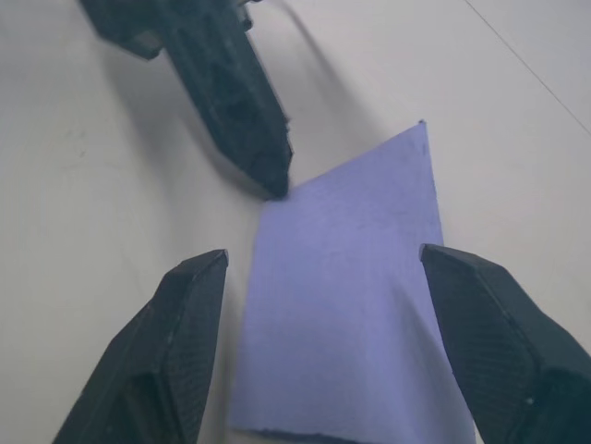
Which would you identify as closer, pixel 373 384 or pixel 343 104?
pixel 373 384

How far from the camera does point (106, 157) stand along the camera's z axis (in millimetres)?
128

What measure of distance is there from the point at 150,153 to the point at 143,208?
0.078ft

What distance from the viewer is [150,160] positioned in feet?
0.430

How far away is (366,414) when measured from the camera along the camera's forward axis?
3.57 inches

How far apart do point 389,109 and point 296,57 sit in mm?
56

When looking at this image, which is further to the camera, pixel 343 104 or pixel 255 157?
pixel 343 104

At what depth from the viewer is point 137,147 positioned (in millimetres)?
133

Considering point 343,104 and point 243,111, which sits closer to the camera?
point 243,111

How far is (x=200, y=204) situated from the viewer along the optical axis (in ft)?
0.414

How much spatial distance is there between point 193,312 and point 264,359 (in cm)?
3.5

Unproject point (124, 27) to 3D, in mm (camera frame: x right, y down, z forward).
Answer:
(-58, -65, 120)

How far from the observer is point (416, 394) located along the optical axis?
9.8 centimetres

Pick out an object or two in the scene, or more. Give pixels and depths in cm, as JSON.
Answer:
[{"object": "paper", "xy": [342, 306], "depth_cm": 10.9}]

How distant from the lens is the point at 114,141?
0.132 metres

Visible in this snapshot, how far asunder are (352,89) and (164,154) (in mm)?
107

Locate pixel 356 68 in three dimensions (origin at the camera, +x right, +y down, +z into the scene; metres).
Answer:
(0.034, -0.085, 0.203)

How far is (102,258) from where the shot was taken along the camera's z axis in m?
0.110
